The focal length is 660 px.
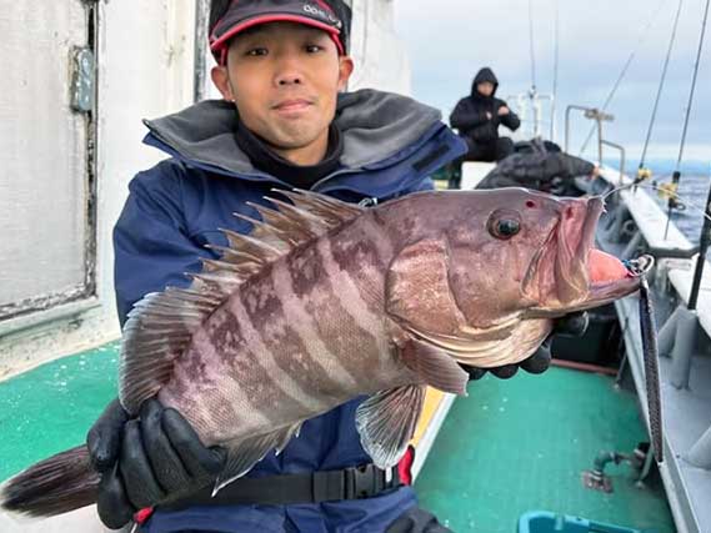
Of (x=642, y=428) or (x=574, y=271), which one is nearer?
(x=574, y=271)

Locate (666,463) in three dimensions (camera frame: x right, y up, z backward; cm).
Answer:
(128, -81, -278)

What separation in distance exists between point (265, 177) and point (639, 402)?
3.55m

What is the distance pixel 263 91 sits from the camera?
1.97 m

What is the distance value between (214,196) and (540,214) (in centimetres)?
104

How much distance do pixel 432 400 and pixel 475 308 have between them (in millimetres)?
2424

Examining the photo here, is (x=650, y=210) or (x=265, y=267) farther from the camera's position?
(x=650, y=210)

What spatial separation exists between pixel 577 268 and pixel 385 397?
1.57 feet

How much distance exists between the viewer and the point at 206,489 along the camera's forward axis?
66.0 inches

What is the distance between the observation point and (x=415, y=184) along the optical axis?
2.06 meters

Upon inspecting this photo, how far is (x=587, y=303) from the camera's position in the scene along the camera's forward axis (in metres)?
1.22

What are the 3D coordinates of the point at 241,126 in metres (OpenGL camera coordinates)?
(-0.36, 0.44, -2.07)

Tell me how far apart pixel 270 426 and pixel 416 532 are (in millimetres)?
659

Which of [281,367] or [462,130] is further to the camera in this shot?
[462,130]

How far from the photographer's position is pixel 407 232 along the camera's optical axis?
1304 millimetres

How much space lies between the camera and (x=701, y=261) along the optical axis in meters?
3.05

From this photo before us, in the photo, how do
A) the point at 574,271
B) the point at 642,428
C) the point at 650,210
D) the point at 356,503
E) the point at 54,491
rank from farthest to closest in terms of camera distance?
1. the point at 650,210
2. the point at 642,428
3. the point at 356,503
4. the point at 54,491
5. the point at 574,271

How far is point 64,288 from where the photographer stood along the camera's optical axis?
2.90 m

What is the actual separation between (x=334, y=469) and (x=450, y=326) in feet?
2.37

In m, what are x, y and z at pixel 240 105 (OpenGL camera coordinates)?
(-0.36, 0.50, -2.04)

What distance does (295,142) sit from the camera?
2.05 m

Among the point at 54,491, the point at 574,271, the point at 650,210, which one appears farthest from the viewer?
the point at 650,210

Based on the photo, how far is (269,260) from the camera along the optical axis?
1399 millimetres
